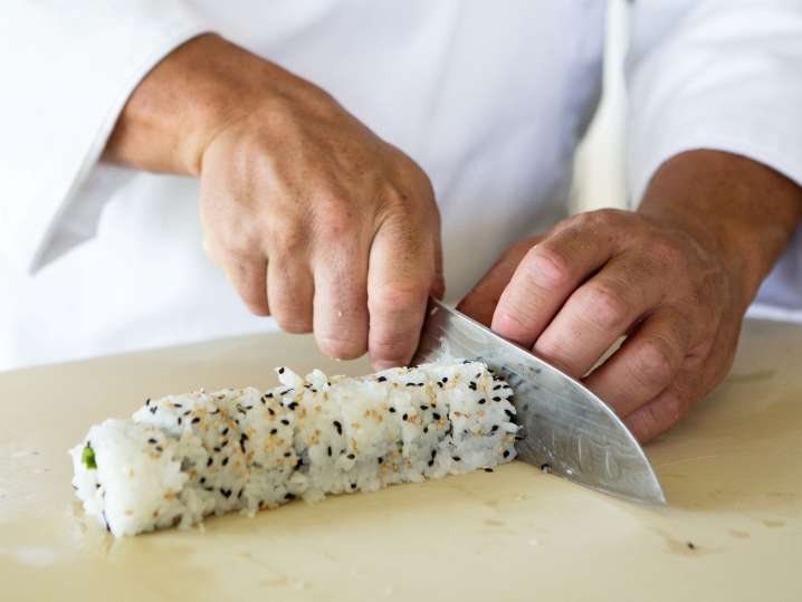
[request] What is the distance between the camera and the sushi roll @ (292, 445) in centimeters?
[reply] Along the camera's viewing axis, the sushi roll @ (292, 445) is 60.3 centimeters out.
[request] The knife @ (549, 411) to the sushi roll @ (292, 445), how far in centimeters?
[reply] The Euclidean distance from the knife @ (549, 411) to the sushi roll @ (292, 445) measures 10.5 centimeters.
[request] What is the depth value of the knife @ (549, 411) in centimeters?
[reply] The image puts the knife @ (549, 411) at a depth of 62.7 centimeters.
